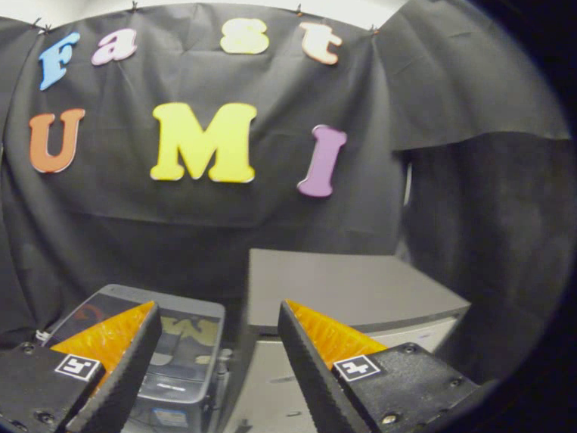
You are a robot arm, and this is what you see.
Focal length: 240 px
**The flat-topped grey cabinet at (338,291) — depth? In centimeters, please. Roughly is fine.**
39

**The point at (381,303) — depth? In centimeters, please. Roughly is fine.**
35

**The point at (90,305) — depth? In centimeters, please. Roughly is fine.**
45

